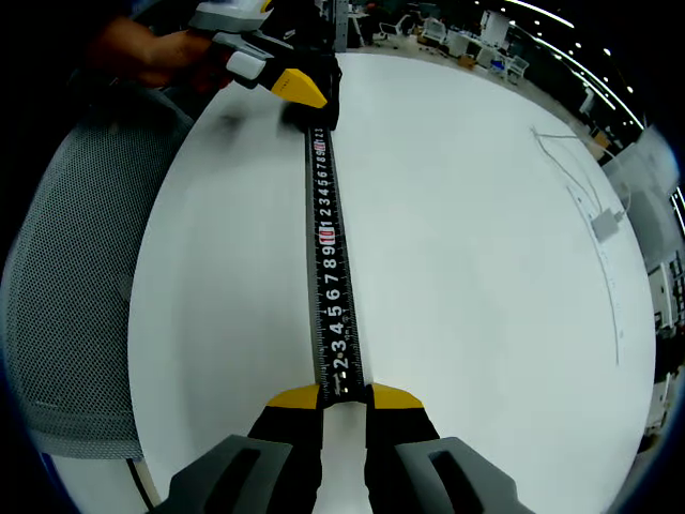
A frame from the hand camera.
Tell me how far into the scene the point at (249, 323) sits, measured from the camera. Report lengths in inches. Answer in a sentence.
It's about 5.3 in away.

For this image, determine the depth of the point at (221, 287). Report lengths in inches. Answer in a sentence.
I'd say 5.6 in.

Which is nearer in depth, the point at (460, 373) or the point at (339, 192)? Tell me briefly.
Closer: the point at (460, 373)

